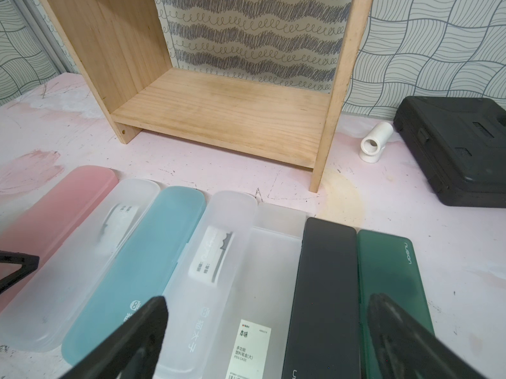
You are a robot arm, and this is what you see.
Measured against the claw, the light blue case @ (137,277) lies left.
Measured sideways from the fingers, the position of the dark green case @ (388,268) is 147 millimetres right.
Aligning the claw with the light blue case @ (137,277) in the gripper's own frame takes 155 millimetres left and 121 millimetres down.
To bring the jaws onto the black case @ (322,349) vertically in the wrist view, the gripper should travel 138 millimetres down.
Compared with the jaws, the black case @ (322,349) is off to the right.
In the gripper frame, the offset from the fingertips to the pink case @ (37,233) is 330 millimetres left, 109 millimetres down and 181 millimetres forward.
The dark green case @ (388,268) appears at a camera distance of 259 millimetres.
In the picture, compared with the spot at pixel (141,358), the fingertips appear higher.
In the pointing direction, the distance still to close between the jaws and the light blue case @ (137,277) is 120 millimetres.
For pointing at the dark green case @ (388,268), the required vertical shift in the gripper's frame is down.
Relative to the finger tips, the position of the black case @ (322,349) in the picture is lower.
